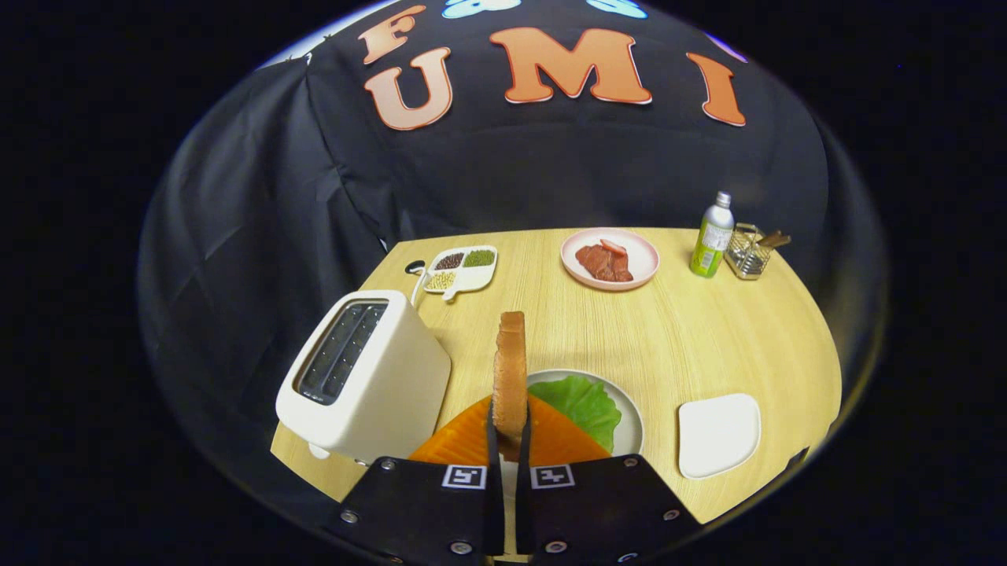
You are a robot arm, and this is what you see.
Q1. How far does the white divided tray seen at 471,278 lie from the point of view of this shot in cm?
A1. Close to 52.2 cm.

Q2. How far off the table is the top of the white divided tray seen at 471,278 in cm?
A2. It reaches 2.2 cm.

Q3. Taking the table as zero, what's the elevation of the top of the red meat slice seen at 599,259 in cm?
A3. Its top is 3.8 cm up.

